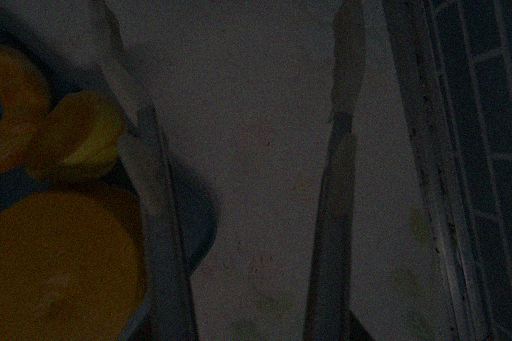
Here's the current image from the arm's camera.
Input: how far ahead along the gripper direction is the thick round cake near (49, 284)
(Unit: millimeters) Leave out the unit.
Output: 83
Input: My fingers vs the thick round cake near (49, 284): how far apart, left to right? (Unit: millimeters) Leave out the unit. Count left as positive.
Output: 129
